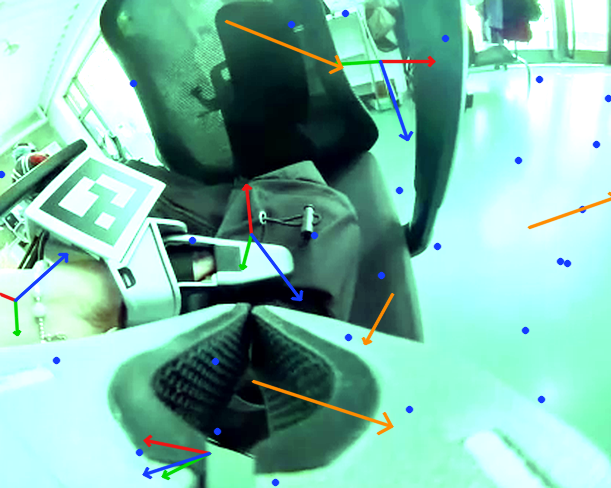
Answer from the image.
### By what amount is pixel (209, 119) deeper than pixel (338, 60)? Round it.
10 cm

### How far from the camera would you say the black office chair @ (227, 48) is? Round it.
28 cm

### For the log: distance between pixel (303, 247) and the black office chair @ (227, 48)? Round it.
38 cm

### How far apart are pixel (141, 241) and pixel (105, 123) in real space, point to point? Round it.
459 cm

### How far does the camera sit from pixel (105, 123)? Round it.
248 cm

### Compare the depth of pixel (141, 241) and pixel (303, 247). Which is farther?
Pixel (303, 247)

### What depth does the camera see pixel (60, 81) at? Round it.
171 cm

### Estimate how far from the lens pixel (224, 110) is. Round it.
37 cm

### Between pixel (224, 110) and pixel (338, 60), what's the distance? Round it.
24 cm

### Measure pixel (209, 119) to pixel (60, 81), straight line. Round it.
504 cm

